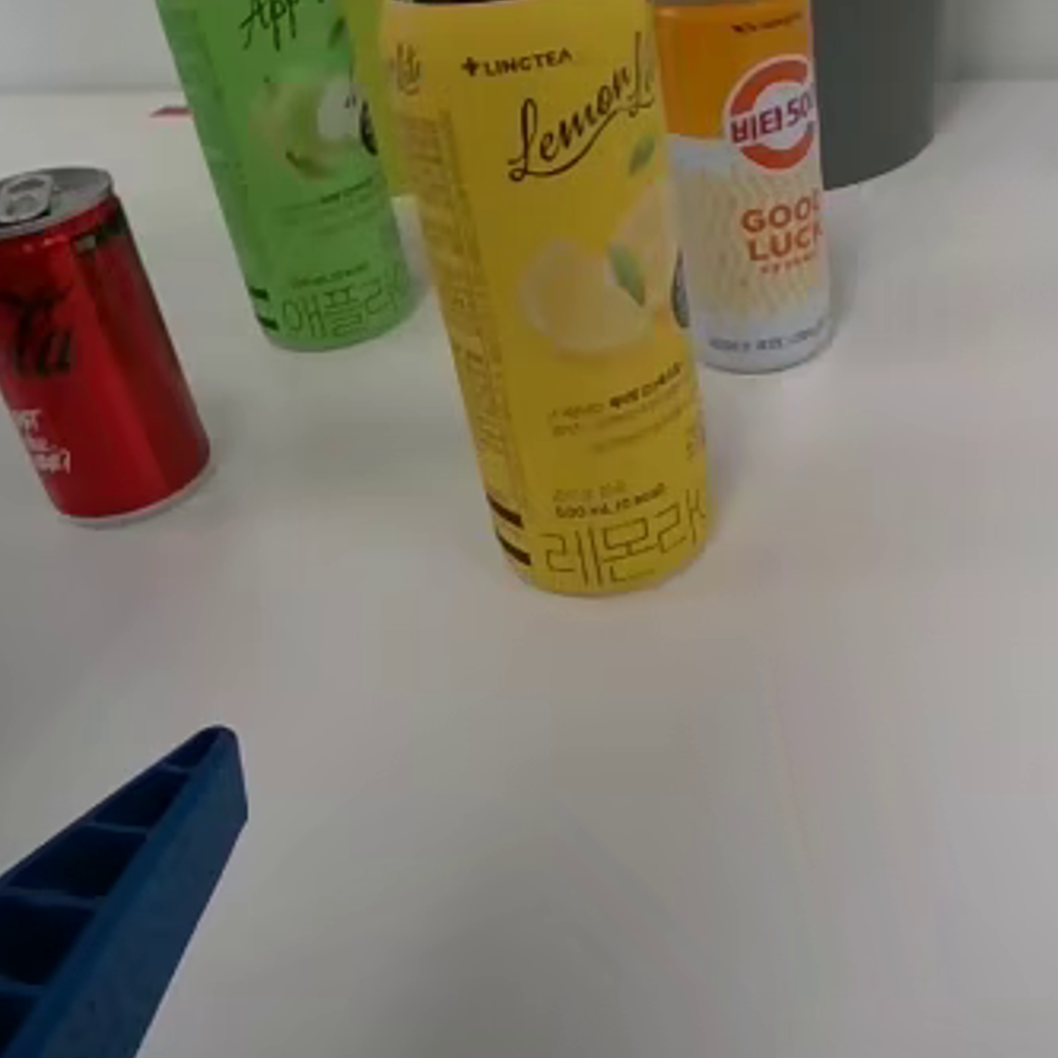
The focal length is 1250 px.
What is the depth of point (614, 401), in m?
0.32
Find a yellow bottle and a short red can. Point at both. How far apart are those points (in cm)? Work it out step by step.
Yellow bottle: at (522, 81), depth ≈ 26.9 cm
Short red can: at (61, 300), depth ≈ 36.4 cm
Gap across the image ≈ 15.5 cm
Depth gap = 36.4 − 26.9 = 9.5 cm
Distance = √(gap across the image² + depth gap²) = √(15.5² + 9.5²) = 18.2 cm
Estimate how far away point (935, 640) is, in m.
0.32
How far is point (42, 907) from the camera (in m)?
0.11
